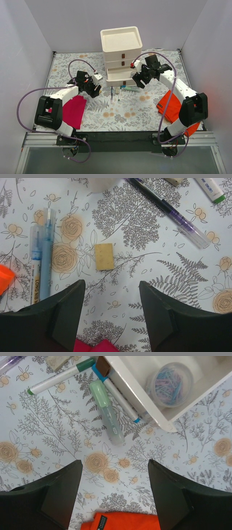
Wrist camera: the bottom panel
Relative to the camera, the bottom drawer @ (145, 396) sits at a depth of 0.187 m.
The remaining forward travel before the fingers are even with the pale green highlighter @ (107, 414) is 0.120 m.
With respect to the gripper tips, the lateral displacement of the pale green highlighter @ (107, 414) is 0.015 m to the left.
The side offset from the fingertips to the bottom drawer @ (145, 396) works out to 0.039 m to the right.
